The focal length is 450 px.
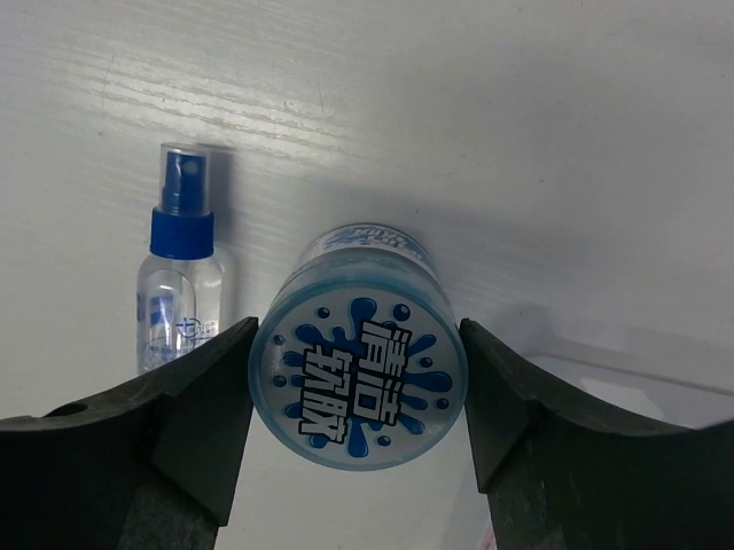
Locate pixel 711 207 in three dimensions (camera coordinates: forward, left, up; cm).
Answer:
(18.1, -13.6, 2.6)

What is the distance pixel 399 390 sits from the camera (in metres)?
0.128

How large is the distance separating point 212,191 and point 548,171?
13.4 centimetres

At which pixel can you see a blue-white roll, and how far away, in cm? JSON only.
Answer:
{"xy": [358, 400], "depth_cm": 12.9}

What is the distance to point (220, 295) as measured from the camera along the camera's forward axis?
0.623 feet

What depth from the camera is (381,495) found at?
0.227 metres

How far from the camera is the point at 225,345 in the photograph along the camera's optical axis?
114 millimetres

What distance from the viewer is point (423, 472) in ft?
0.729

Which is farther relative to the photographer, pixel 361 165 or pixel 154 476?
pixel 361 165

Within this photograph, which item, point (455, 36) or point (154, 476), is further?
point (455, 36)

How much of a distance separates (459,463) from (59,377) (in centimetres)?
19.4

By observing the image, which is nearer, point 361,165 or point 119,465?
point 119,465

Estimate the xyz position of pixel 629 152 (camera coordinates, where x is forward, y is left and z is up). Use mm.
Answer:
(174, -98, 46)

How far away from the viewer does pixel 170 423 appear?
0.082 m

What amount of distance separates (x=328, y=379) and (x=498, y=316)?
0.316 feet

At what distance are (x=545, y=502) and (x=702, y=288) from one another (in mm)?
168

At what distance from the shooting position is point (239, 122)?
0.172 metres

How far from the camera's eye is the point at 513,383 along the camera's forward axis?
0.090 m
